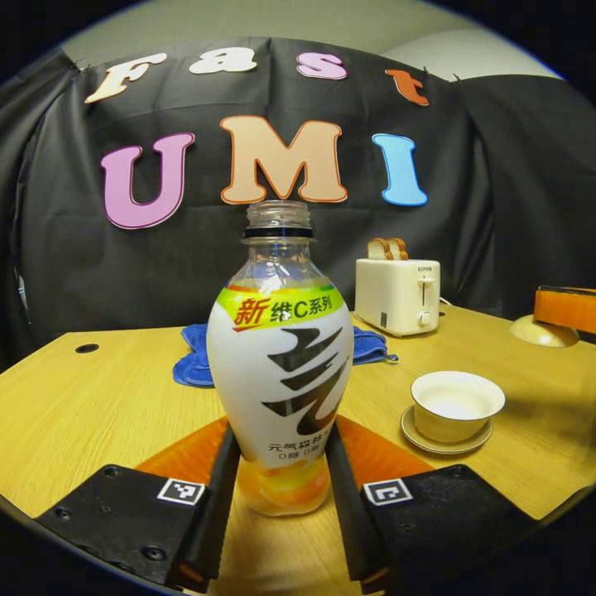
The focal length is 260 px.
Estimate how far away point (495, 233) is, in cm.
71.9
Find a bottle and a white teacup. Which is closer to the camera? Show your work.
Bottle: pixel (279, 321), depth ≈ 8.3 cm
White teacup: pixel (459, 398), depth ≈ 20.1 cm
Compare the depths: 8.3 < 20.1
Answer: bottle
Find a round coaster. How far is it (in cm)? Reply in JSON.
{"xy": [440, 448], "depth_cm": 15.8}
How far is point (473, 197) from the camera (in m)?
0.715
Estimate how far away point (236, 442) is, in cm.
11.2
